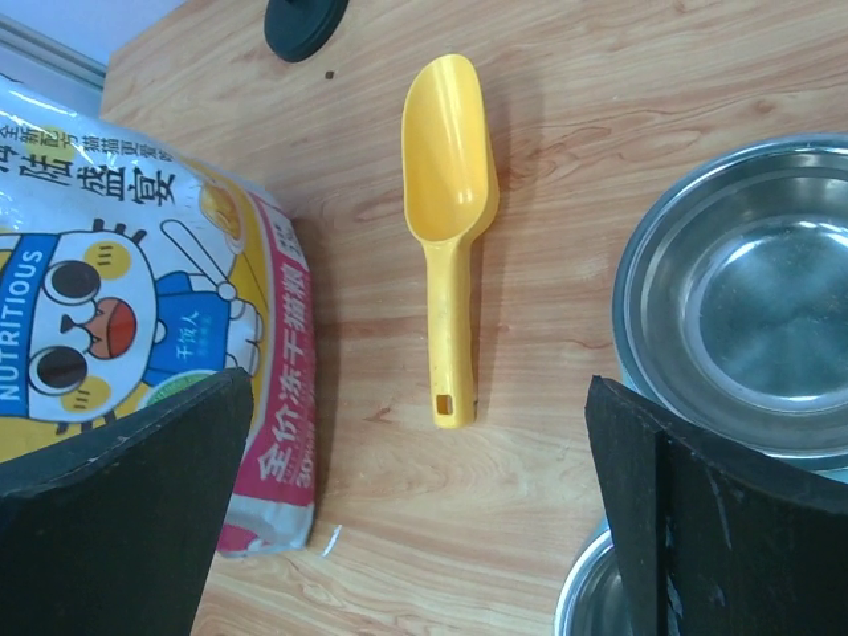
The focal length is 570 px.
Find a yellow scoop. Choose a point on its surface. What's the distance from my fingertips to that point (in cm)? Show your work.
Where the fingertips would meet: pixel (416, 383), depth ≈ 14.9 cm
Yellow scoop: pixel (447, 146), depth ≈ 36.3 cm
Ahead = object depth − fingertip depth = 36.3 − 14.9 = 21.4 cm
Right of the fingertips ≈ 1.1 cm
Down from the fingertips ≈ -12.5 cm
Straight-line distance = √(ahead² + right² + down²) = √(21.4² + 1.1² + (-12.5)²) = 24.8 cm
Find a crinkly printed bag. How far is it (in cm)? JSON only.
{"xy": [96, 270], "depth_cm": 30.9}
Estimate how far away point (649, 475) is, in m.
0.102
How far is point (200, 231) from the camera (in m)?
0.354
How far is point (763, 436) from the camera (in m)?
0.224
